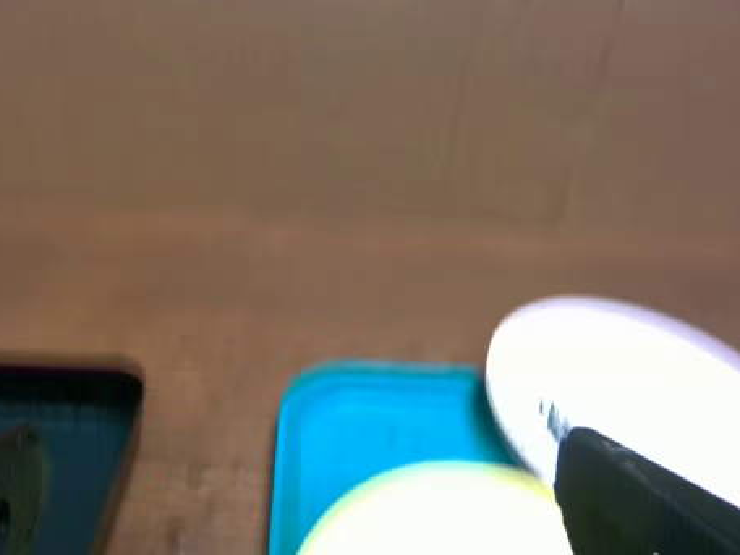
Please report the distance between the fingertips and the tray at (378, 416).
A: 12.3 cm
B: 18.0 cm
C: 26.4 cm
C
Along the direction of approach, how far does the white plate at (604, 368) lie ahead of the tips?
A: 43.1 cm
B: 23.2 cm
B
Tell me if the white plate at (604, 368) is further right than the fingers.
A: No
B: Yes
B
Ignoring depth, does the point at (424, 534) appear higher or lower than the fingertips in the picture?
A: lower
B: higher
A
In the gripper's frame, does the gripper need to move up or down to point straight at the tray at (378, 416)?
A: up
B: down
B
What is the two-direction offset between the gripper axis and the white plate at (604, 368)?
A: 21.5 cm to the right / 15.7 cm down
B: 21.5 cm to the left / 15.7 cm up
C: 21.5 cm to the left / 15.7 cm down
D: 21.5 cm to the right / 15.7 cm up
A
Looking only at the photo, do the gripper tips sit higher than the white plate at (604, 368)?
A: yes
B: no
B
